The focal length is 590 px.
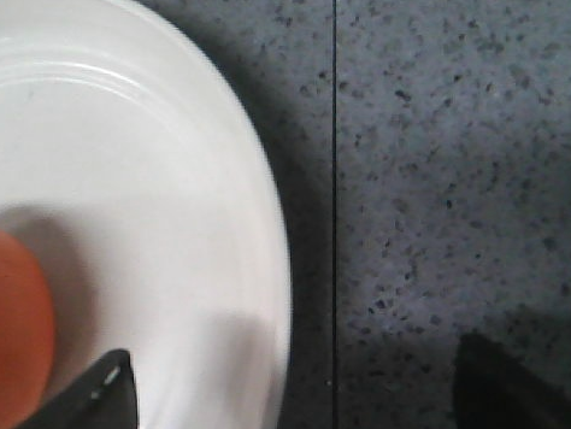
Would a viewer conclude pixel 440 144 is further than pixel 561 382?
Yes

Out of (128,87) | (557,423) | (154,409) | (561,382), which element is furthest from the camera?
(128,87)

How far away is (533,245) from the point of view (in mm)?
145

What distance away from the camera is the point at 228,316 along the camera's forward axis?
0.494ft

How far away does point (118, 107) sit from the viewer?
180 mm

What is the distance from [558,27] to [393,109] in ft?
0.154

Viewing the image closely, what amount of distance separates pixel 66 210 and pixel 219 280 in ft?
0.192

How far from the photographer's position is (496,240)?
147 millimetres

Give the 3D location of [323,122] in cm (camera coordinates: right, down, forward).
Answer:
(1.1, -2.6, 17.0)

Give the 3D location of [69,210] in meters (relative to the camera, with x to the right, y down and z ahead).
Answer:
(-0.066, -0.001, 0.181)

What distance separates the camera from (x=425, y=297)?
148 mm

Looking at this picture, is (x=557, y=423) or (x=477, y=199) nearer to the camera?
(x=557, y=423)

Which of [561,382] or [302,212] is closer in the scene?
[561,382]

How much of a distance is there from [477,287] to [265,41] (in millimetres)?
96

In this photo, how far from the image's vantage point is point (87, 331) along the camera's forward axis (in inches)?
6.67

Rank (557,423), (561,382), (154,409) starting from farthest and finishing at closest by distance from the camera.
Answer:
1. (154,409)
2. (561,382)
3. (557,423)

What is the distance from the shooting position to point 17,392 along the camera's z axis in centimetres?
14.2

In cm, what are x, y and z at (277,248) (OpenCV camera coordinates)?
(-0.2, 0.8, 13.4)

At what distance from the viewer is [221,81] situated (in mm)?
148

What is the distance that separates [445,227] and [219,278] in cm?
6.0

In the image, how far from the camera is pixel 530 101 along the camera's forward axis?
0.507 ft

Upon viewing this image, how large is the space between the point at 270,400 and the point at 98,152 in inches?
3.81

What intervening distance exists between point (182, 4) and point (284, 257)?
0.344ft
